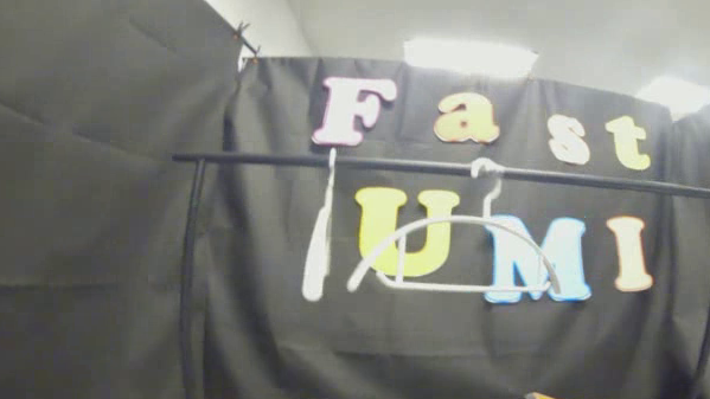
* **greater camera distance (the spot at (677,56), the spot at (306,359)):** the spot at (677,56)
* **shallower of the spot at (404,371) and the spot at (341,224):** the spot at (404,371)
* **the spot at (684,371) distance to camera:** 72.2 centimeters
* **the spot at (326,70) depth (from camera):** 147.5 centimeters
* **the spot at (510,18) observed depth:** 235.7 centimeters
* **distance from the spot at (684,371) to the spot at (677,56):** 271.9 centimeters
